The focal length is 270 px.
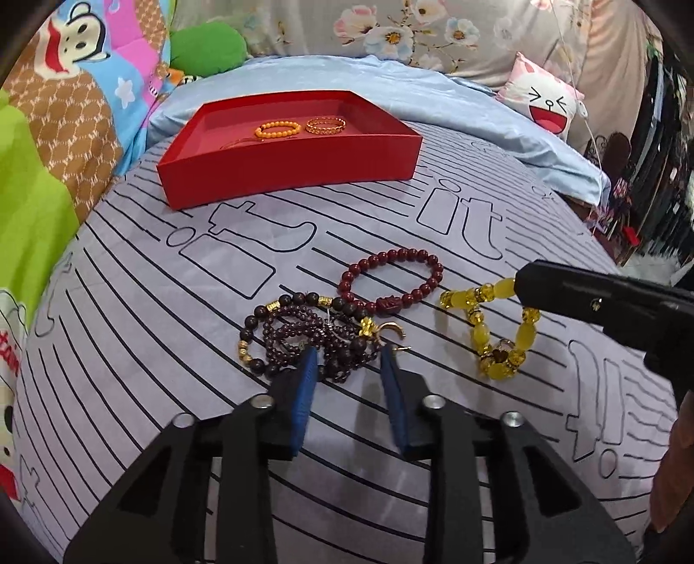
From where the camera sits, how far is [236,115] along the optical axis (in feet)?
1.093

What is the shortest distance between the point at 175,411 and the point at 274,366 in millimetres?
61

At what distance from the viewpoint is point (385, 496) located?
0.091m

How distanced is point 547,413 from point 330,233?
195 mm

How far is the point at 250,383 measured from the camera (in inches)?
4.79

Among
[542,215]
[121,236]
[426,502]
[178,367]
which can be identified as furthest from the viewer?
[542,215]

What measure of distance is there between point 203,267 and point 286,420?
13.2 centimetres

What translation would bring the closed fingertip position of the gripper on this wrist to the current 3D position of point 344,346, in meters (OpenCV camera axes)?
(-0.001, -0.002, 0.004)

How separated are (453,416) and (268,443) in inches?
2.13

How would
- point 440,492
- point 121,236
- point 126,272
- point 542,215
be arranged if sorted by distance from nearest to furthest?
point 440,492 → point 126,272 → point 121,236 → point 542,215

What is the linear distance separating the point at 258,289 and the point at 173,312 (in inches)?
2.28

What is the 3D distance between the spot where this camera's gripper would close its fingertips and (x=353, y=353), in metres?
0.004

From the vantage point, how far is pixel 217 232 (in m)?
0.187

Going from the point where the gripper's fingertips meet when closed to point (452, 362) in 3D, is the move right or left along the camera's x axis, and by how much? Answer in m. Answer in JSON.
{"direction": "right", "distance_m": 0.060}

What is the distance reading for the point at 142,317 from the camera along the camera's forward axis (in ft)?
0.437

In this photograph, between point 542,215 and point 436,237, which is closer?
point 436,237

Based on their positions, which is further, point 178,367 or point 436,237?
point 436,237

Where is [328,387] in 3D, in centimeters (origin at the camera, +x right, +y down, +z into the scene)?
(-0.9, 5.2, 12.5)

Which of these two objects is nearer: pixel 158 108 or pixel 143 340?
pixel 143 340

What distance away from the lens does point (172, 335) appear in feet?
0.429

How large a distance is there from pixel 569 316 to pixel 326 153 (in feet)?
0.680

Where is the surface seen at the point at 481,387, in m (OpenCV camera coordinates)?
(0.076, 0.059, 0.128)

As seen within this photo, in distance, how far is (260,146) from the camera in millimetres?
184

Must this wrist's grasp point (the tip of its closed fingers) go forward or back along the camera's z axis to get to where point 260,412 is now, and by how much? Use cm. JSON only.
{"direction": "back", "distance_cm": 6.0}

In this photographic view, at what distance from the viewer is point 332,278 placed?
0.168 metres

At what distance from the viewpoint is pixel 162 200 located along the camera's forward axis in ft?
0.692

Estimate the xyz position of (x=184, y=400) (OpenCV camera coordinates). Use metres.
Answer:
(-0.084, 0.061, 0.110)
